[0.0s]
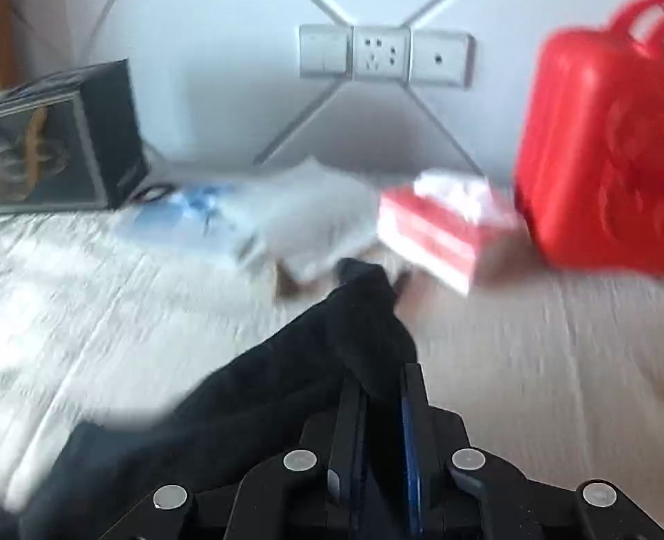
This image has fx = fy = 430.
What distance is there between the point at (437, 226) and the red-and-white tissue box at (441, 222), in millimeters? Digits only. 8
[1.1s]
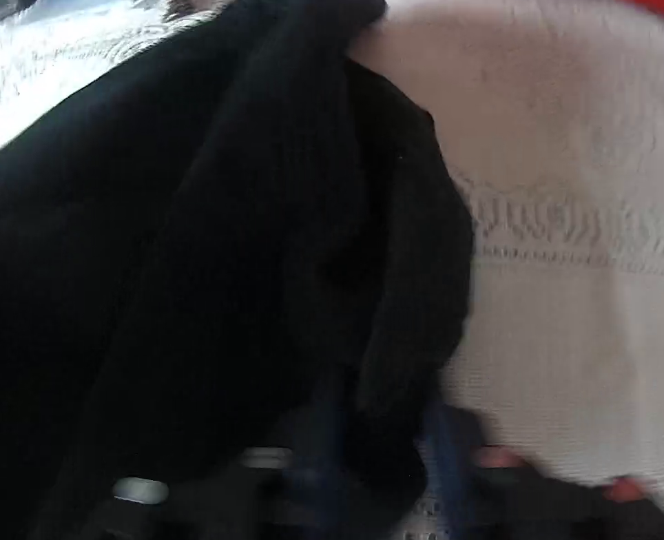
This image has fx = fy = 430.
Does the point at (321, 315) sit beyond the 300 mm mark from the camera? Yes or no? no
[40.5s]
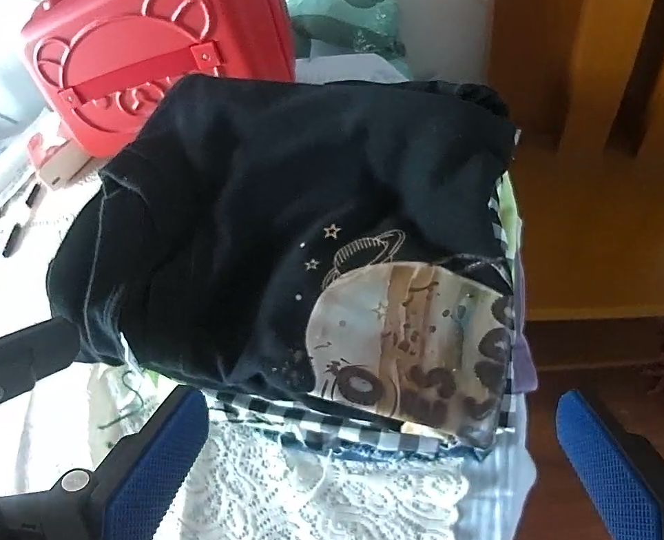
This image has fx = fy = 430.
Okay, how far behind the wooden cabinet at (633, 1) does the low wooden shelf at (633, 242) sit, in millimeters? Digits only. 168
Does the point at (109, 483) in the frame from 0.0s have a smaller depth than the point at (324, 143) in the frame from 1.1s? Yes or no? no
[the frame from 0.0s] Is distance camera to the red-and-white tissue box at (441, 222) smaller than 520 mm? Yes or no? yes
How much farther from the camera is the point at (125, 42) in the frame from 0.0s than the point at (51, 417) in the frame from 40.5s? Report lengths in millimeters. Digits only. 285
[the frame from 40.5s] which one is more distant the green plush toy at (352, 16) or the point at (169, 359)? green plush toy at (352, 16)
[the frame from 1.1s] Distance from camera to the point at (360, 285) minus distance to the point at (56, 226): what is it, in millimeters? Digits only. -22
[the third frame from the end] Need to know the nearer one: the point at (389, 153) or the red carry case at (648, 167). red carry case at (648, 167)
